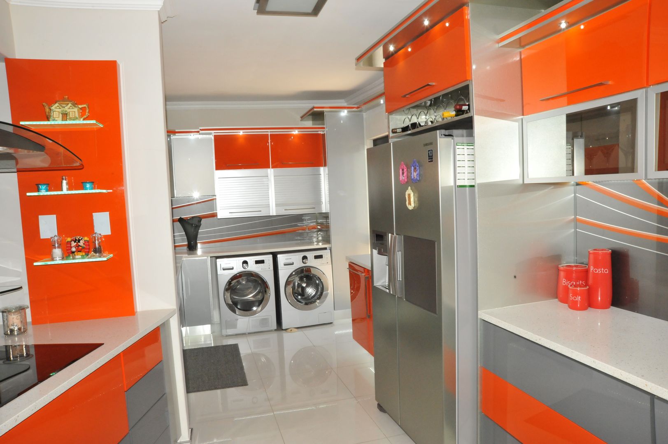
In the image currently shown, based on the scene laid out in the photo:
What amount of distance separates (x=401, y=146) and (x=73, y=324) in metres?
2.04

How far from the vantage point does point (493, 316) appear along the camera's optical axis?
215 cm

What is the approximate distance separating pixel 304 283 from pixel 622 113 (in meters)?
3.83

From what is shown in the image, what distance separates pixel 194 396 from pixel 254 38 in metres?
2.74

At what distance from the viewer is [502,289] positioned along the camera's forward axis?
2.25 metres

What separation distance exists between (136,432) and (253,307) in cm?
291

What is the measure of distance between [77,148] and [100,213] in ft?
1.23

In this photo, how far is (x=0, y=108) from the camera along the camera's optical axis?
2355 mm

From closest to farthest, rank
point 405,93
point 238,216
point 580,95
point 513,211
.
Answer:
point 580,95, point 513,211, point 405,93, point 238,216

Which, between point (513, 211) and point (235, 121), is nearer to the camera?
point (513, 211)

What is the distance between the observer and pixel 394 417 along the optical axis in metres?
2.87

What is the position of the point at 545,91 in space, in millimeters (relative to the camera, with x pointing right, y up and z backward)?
(975, 603, -2066)

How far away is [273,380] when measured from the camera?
12.2 ft

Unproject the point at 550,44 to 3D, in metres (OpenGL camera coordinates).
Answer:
(0.98, 0.81, -2.03)

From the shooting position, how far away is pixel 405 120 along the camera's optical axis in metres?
2.89

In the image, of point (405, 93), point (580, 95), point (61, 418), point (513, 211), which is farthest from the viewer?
point (405, 93)

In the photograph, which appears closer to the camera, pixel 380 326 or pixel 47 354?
pixel 47 354

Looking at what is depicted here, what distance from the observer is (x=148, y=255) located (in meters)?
2.63

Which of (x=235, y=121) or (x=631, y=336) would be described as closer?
(x=631, y=336)

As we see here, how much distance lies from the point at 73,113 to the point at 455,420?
2.56m

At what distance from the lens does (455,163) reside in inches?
85.7

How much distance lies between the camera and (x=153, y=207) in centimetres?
262

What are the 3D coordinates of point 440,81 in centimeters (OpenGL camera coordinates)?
(55, 73, -231)
